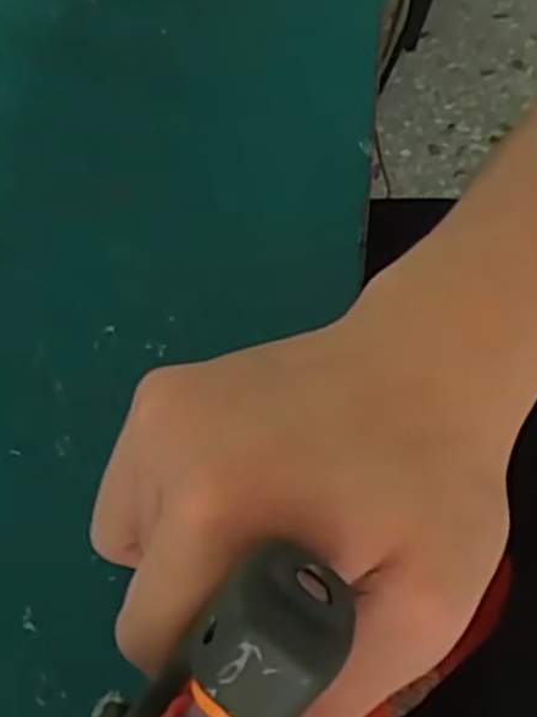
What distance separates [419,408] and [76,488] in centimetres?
12.1

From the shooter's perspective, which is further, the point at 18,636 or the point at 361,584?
the point at 18,636

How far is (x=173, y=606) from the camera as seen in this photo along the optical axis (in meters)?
0.175

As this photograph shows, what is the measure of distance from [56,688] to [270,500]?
110 mm

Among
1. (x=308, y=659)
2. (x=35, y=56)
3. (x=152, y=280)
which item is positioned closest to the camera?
(x=308, y=659)

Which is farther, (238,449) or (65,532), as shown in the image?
(65,532)

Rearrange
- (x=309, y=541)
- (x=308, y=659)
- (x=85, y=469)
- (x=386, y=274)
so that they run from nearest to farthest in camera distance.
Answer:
(x=308, y=659), (x=309, y=541), (x=386, y=274), (x=85, y=469)

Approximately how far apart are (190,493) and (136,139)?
19.8 cm

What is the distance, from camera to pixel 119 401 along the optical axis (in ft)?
0.890

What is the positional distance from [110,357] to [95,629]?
8.8 centimetres

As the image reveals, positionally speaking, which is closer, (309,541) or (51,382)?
(309,541)

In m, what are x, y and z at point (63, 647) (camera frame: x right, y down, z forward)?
(-0.059, 0.083, 0.240)

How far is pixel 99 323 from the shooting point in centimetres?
28.6

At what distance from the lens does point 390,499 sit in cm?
17.5

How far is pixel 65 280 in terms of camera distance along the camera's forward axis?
29.6 centimetres

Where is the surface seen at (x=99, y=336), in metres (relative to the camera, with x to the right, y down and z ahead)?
(-0.059, -0.008, 0.284)

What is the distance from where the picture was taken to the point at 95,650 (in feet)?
0.786

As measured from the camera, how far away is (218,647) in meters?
0.139

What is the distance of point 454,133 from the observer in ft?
4.161

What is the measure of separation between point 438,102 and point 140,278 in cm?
111.8

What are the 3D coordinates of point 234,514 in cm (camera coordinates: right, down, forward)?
(-0.7, 3.1, 16.8)

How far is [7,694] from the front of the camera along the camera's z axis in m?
0.235

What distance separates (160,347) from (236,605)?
0.151 meters
